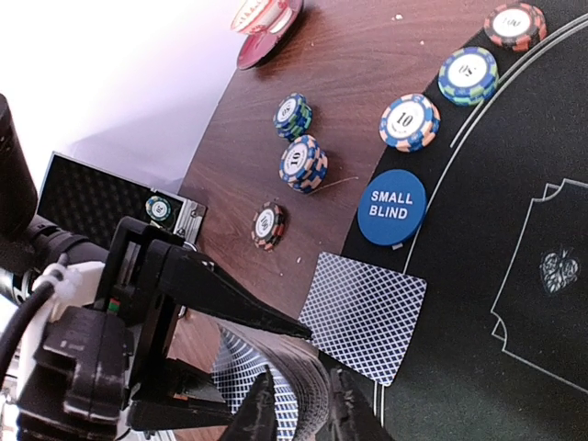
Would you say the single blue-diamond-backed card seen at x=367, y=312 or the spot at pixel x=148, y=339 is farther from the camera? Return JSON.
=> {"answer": "single blue-diamond-backed card seen at x=367, y=312"}
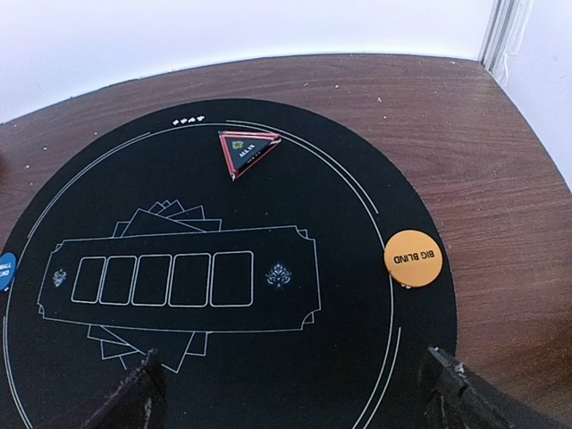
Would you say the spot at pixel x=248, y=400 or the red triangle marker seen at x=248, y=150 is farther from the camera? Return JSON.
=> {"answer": "red triangle marker seen at x=248, y=150"}
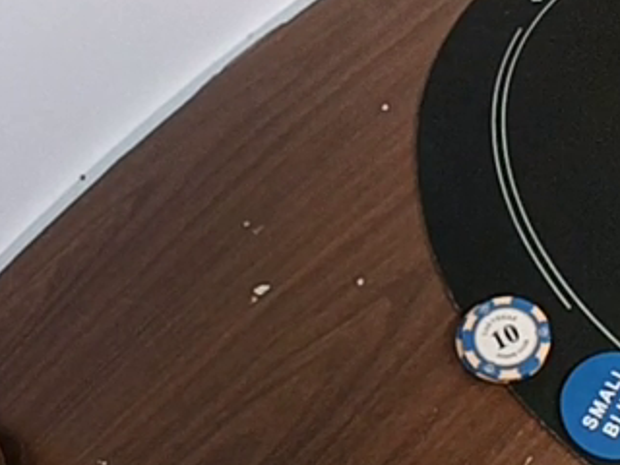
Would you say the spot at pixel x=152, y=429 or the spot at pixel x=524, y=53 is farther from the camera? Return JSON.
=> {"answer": "spot at pixel x=524, y=53"}
